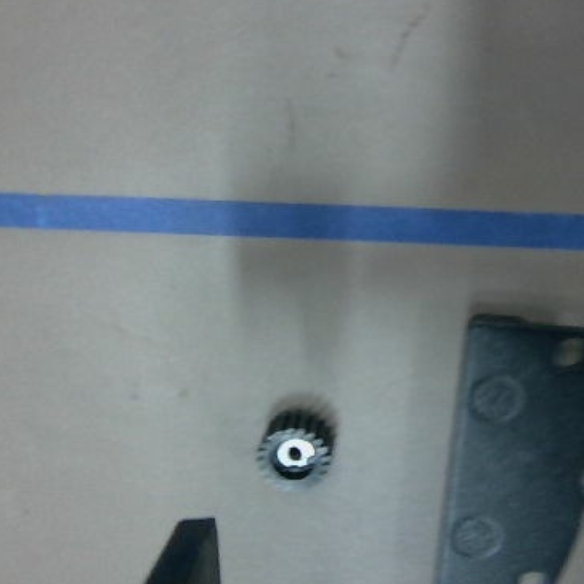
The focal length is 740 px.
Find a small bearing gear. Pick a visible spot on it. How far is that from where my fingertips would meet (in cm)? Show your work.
Where the fingertips would meet: at (440, 531), depth ≈ 16.0 cm
Small bearing gear: at (294, 453), depth ≈ 21.8 cm
Forward = object depth - fingertip depth = 21.8 - 16.0 = 5.8 cm
Right of the fingertips ≈ -3.8 cm
Down from the fingertips ≈ -0.2 cm
Distance = √(forward² + right² + down²) = √(5.8² + (-3.8)² + (-0.2)²) = 6.9 cm
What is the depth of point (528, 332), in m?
0.202
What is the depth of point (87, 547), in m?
0.240
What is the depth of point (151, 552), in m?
0.239
